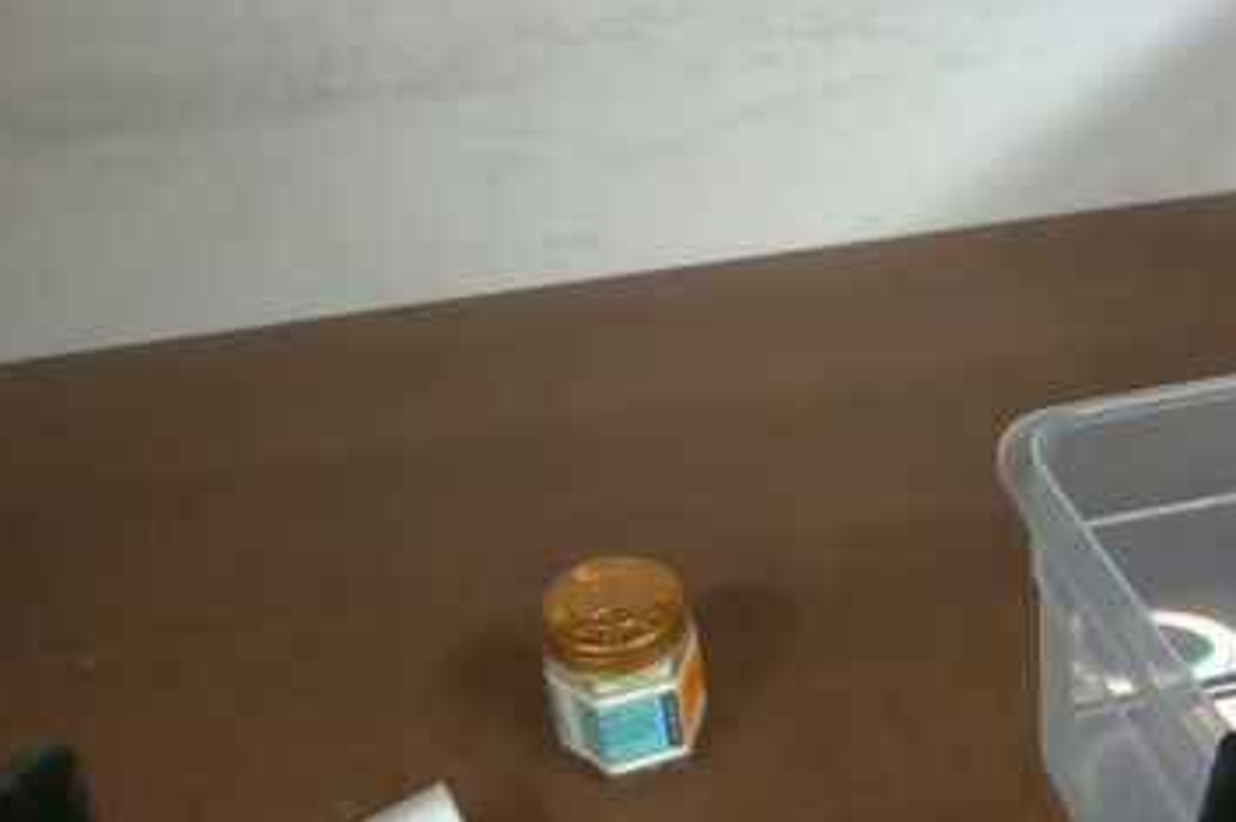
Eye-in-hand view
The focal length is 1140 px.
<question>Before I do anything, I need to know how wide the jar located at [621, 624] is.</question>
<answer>Around 43 mm.</answer>
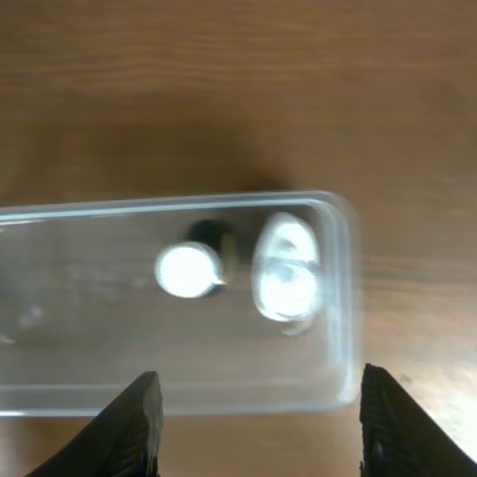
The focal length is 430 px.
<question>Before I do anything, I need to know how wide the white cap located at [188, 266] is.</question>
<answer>Around 37 mm.</answer>
